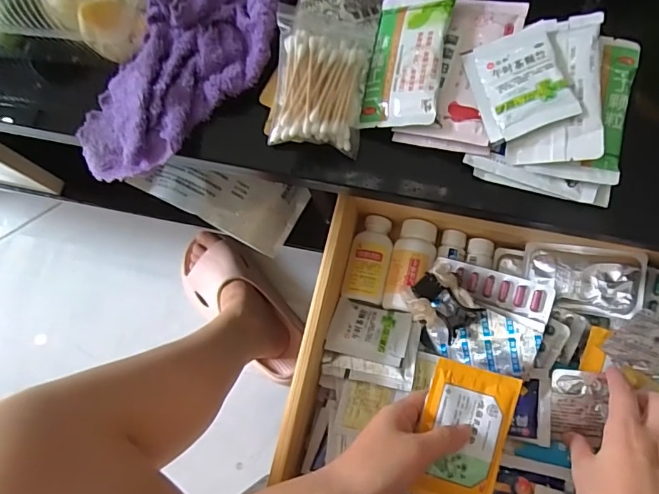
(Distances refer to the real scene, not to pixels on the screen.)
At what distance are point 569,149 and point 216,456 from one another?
584 mm

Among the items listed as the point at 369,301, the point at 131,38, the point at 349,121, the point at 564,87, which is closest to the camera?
the point at 564,87

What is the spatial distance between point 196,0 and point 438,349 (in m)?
0.349

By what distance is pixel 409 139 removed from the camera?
1.085 ft

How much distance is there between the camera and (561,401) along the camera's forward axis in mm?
393

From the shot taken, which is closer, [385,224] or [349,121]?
[349,121]

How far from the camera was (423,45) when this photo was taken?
1.069ft

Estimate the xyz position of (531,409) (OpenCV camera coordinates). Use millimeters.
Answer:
(187, 150, 404)

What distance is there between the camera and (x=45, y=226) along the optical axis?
0.838 metres

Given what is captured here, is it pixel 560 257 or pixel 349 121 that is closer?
pixel 349 121

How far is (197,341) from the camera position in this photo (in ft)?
1.688

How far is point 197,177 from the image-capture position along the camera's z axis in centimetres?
51.7

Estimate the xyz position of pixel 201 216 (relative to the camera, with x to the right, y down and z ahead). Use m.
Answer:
(-0.134, -0.032, 0.525)

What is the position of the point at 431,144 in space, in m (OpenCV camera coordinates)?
(0.073, -0.072, 0.326)

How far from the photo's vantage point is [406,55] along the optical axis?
331 mm

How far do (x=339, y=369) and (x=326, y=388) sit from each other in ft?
0.095

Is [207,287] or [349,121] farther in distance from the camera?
[207,287]

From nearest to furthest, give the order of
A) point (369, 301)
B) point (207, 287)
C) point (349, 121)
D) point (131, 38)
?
point (349, 121)
point (131, 38)
point (369, 301)
point (207, 287)

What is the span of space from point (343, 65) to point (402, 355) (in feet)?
0.836

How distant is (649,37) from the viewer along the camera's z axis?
41.5cm

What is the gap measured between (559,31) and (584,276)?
8.41 inches

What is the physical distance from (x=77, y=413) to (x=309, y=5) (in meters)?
0.331

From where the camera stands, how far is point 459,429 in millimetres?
349
